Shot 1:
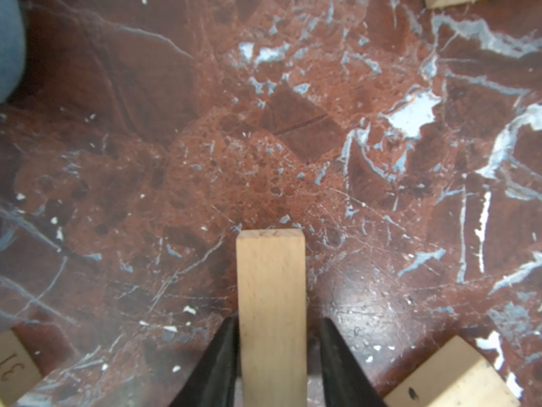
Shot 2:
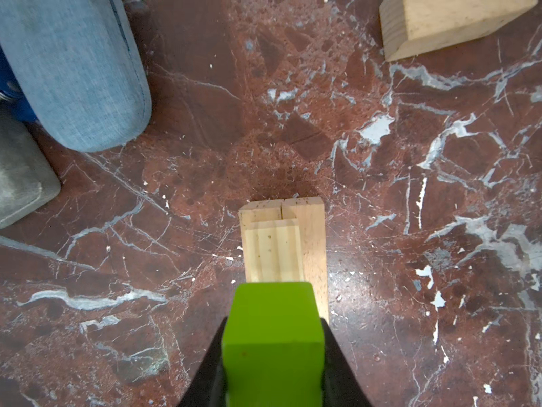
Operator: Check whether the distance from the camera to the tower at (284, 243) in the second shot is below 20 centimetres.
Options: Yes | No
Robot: Yes
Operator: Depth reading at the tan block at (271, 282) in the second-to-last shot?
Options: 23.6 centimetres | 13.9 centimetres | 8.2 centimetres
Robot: 8.2 centimetres
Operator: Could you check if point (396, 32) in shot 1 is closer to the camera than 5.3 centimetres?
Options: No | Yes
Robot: No
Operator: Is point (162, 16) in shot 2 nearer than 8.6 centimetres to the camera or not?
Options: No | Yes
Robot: No
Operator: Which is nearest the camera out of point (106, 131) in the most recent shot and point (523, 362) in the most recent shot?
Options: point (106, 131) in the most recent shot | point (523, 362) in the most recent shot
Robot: point (106, 131) in the most recent shot
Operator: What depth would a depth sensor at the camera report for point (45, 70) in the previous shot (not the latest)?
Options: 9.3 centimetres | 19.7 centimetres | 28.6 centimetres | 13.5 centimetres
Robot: 9.3 centimetres
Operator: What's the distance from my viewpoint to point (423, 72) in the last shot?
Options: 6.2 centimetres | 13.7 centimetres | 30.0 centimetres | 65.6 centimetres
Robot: 13.7 centimetres
